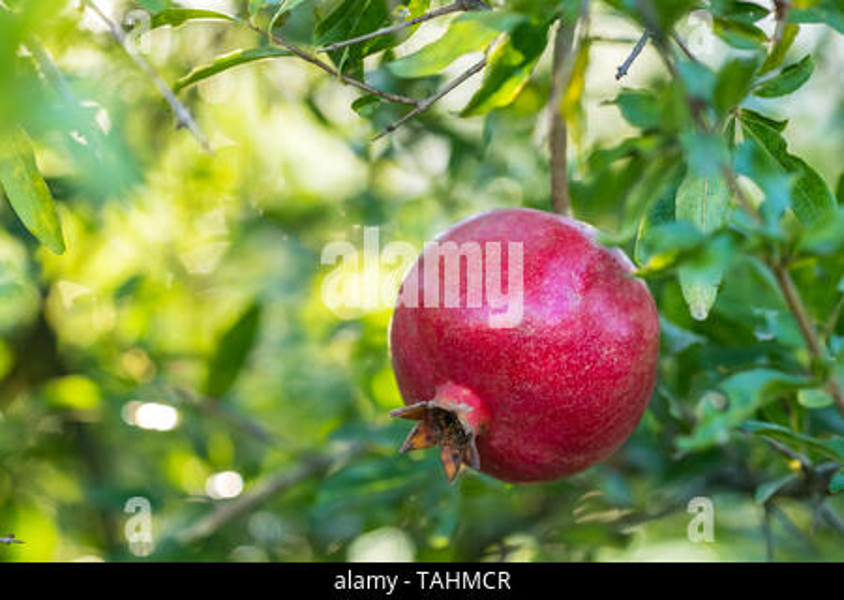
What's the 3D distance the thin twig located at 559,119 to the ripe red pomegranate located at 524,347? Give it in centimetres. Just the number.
10.4
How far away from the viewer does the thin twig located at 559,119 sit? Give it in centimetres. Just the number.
54.7
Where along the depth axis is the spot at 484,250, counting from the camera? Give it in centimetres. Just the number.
49.3
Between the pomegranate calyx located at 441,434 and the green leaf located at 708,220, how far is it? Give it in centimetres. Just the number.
11.7
